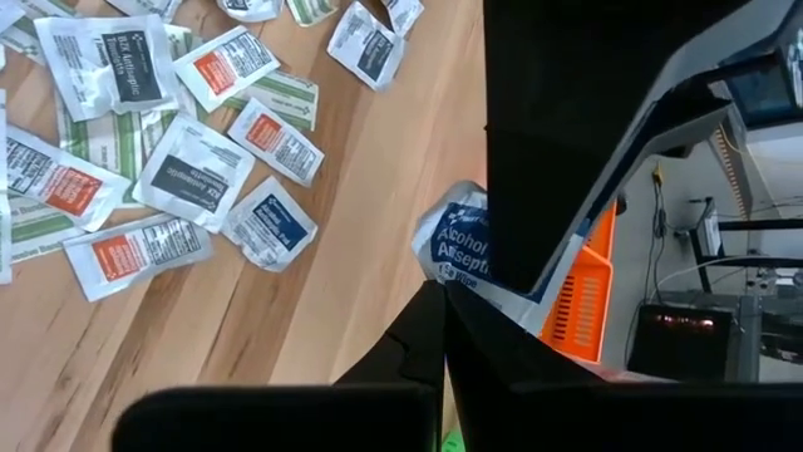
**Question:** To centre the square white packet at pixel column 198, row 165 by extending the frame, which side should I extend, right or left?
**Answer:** Left

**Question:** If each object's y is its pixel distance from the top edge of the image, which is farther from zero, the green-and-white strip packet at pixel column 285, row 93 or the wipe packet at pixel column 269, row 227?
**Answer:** The wipe packet

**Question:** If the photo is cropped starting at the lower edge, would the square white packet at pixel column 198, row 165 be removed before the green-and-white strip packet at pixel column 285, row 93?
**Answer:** Yes

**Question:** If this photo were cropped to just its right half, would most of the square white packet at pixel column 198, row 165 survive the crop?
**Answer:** No

